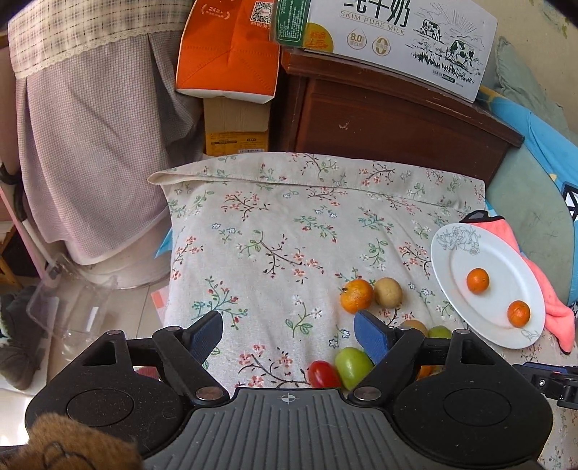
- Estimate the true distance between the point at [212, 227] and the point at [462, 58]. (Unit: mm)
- 494mm
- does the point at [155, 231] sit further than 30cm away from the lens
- yes
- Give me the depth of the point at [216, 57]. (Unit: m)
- 0.337m
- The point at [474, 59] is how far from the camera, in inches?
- 12.0in
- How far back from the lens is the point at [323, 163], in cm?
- 36.5cm
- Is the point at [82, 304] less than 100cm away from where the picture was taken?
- yes
